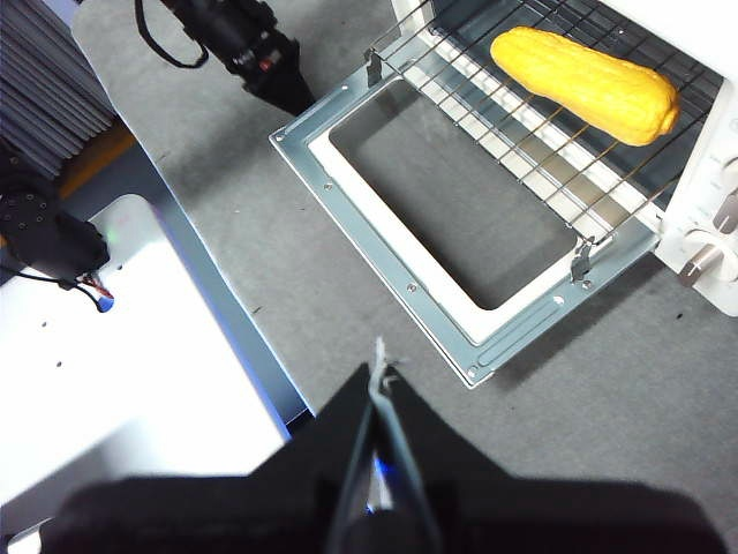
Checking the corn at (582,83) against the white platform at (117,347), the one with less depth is the corn.
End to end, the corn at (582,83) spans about 13.3 centimetres.
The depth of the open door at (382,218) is 41.5 centimetres.
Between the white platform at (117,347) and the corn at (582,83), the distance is 43.8 centimetres.
